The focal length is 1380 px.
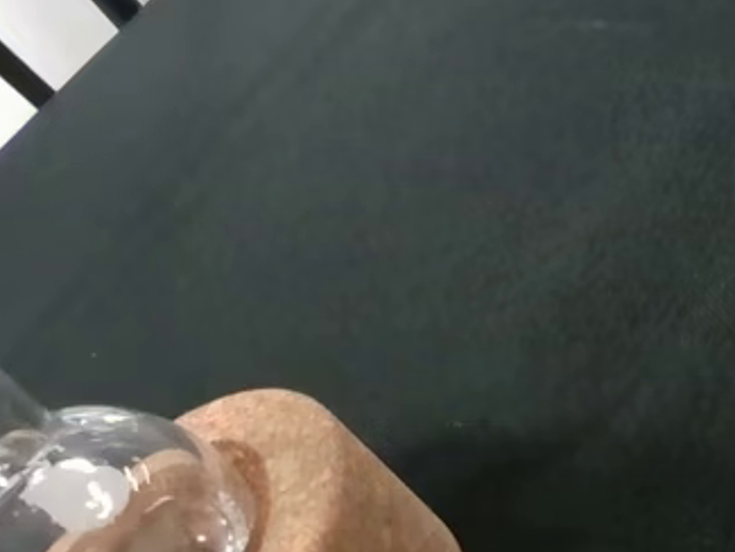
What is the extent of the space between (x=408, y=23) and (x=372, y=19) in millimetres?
28

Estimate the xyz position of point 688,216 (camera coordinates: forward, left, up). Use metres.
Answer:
(0.229, -0.054, 0.010)

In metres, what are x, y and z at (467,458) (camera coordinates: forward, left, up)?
(0.219, -0.016, -0.029)

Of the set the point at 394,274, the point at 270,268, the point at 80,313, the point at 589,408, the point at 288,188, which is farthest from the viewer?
the point at 80,313

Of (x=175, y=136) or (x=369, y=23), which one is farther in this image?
(x=175, y=136)

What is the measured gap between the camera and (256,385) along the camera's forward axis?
0.289 meters

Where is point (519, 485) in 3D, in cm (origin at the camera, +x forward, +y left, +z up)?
(20.4, -2.3, -3.1)

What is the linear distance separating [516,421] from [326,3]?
289 mm

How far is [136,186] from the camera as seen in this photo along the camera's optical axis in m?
0.461

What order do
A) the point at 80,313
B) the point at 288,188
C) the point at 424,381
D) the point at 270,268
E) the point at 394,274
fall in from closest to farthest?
the point at 424,381
the point at 394,274
the point at 270,268
the point at 288,188
the point at 80,313

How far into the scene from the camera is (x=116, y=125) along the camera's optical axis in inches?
21.44

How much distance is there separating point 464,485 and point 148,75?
0.392m

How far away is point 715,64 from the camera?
10.33 inches

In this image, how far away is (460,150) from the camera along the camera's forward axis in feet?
1.020

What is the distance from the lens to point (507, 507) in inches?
7.96

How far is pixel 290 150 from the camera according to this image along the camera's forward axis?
15.27 inches

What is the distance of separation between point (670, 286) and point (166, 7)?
0.475m

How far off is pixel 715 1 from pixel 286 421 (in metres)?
0.143

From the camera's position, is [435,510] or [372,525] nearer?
[372,525]

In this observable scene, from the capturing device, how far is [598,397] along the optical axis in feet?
0.681

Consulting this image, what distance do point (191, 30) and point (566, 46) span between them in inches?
11.72

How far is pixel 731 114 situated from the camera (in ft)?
0.801
